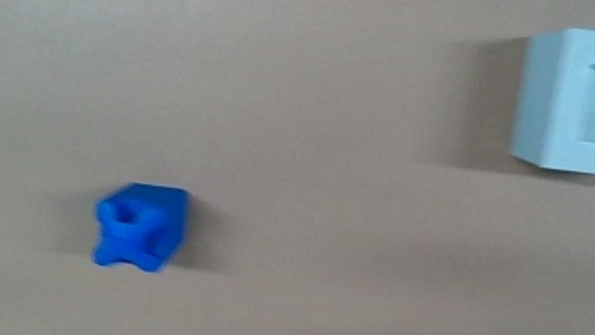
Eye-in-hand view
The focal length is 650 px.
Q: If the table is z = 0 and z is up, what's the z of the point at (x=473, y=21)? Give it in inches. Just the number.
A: 0.0
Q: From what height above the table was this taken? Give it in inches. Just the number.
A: 20.1
